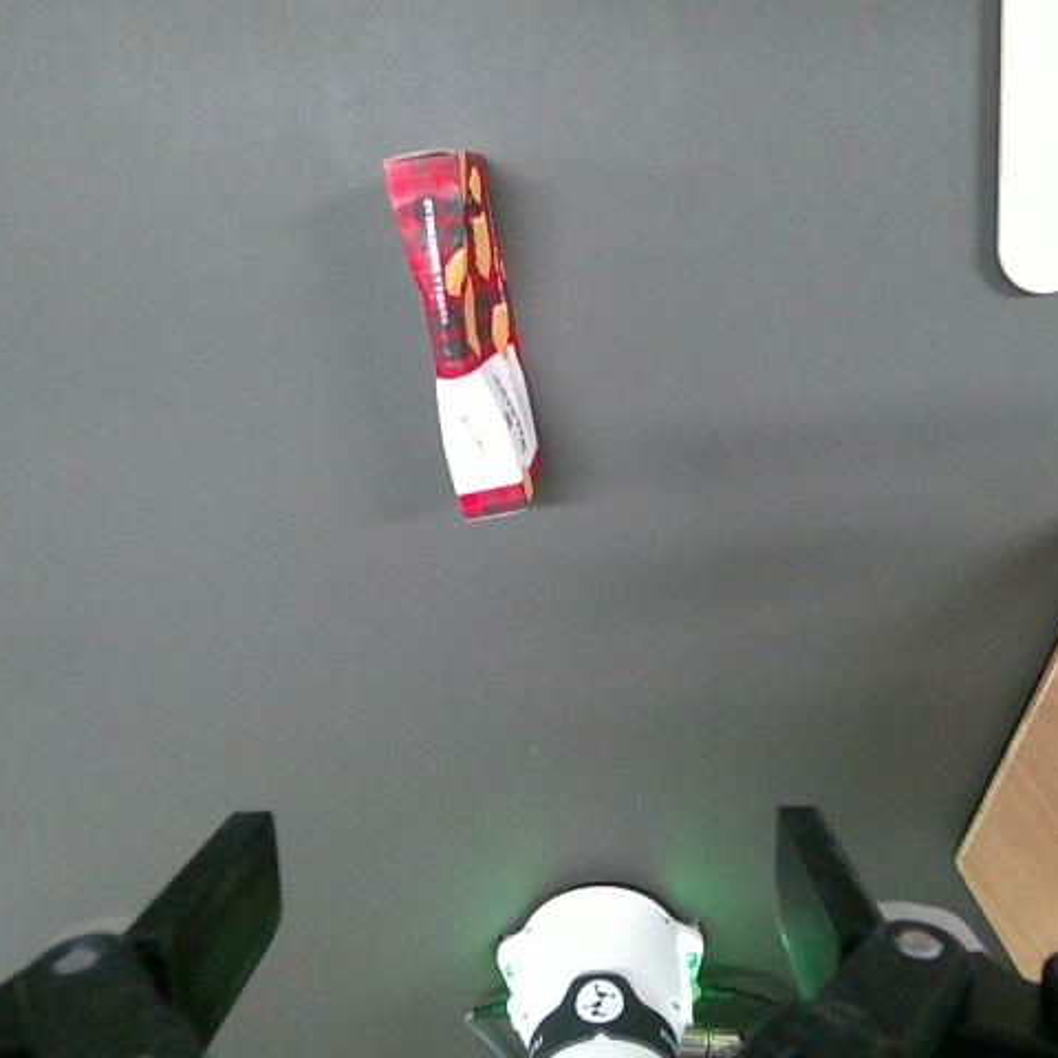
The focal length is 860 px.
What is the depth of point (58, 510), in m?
0.631
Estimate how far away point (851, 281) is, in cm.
57.5
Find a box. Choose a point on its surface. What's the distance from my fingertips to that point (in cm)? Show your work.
Where the fingertips would meet: at (520, 814), depth ≈ 16.3 cm
Box: at (437, 188), depth ≈ 47.7 cm
Forward = object depth - fingertip depth = 47.7 - 16.3 = 31.4 cm
Right of the fingertips ≈ -7.0 cm
Down from the fingertips ≈ -25.0 cm
Distance = sqrt(forward^2 + right^2 + down^2) = sqrt(31.4^2 + (-7.0)^2 + (-25.0)^2) = 40.7 cm
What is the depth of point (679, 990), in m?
0.714
